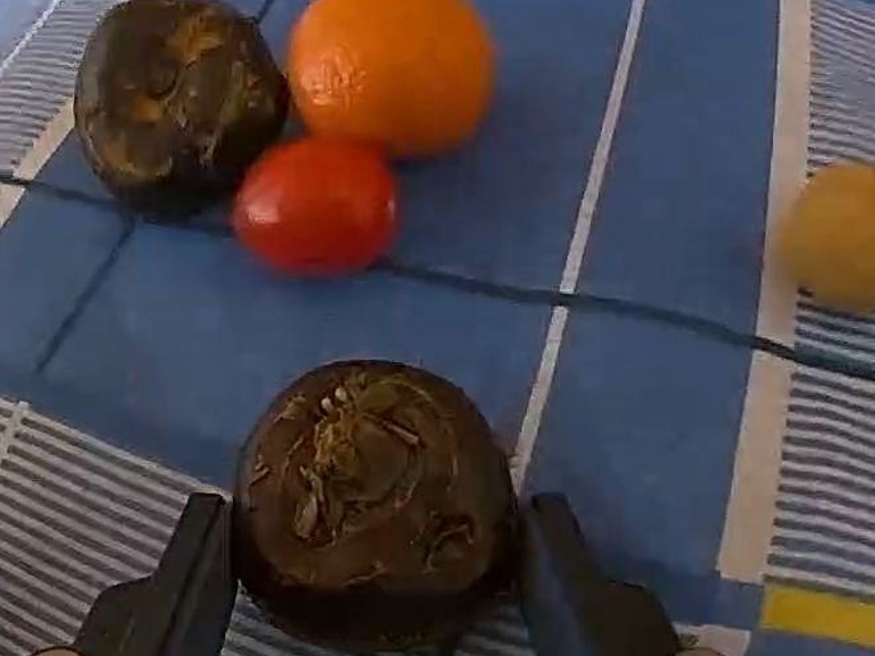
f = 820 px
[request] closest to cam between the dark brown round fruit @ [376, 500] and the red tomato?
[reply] The dark brown round fruit.
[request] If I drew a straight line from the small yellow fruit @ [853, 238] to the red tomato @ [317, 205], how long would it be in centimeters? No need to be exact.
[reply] Around 10 cm, point to point.
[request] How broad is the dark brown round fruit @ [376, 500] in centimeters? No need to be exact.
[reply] 4 cm wide.
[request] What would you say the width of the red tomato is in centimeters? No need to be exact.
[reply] roughly 3 cm
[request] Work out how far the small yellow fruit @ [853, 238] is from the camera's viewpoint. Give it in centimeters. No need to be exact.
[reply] That's 12 cm.
